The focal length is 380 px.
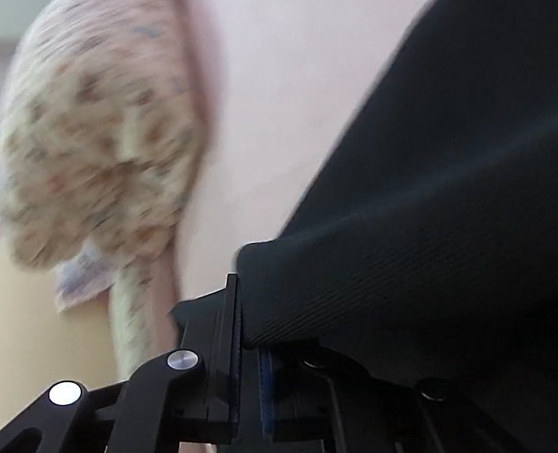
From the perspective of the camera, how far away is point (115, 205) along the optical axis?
632 mm

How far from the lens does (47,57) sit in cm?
43.9

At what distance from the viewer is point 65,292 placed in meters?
0.962

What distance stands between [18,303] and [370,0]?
1197mm

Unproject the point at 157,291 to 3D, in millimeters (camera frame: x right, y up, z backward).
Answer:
(-213, -118, -642)

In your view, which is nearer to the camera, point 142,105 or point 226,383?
point 226,383

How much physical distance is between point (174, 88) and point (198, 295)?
281 millimetres

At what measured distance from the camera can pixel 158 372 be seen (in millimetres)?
72

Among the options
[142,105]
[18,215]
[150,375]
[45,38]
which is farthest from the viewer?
[18,215]

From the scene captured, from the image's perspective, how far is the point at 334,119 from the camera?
20.9cm

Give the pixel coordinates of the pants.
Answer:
(527, 157)

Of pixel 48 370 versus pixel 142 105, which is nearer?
pixel 142 105

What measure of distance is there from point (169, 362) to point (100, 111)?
1.424ft

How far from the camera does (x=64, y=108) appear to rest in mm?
419

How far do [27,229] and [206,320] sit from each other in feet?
2.091

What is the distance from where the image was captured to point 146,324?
23.63 inches

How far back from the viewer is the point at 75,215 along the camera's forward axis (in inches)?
24.47

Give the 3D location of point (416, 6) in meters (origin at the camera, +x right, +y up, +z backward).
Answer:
(0.063, 0.094, -0.138)
